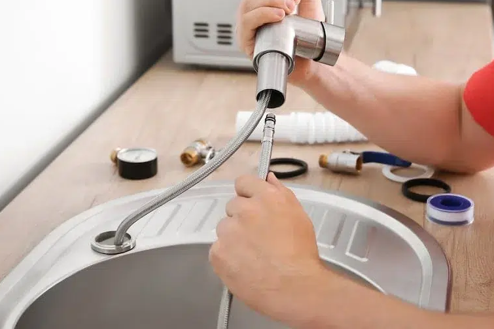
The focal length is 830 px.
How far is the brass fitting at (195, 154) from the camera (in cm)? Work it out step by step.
Endpoints: (184, 165), (209, 143)
Physical span ≈ 4.7 cm
Span in the image = sqrt((209 - 184)^2 + (165 - 143)^2) = 33 px
Depth = focal length * physical span / span in the image = 830 * 4.7 / 33 = 118.2 cm
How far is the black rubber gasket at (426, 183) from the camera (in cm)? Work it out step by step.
Endpoints: (401, 191), (451, 189)
Physical span ≈ 6.8 cm
Span in the image = sqrt((451 - 401)^2 + (191 - 189)^2) = 50 px
Depth = focal length * physical span / span in the image = 830 * 6.8 / 50 = 112.9 cm
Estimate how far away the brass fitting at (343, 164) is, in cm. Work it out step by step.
Endpoints: (318, 160), (362, 164)
Physical span ≈ 6.3 cm
Span in the image = sqrt((362 - 318)^2 + (164 - 160)^2) = 44 px
Depth = focal length * physical span / span in the image = 830 * 6.3 / 44 = 118.8 cm
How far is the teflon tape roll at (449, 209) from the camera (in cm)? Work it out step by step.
Endpoints: (424, 209), (474, 209)
Physical span ≈ 6.1 cm
Span in the image = 474 - 424 = 50 px
Depth = focal length * physical span / span in the image = 830 * 6.1 / 50 = 101.3 cm
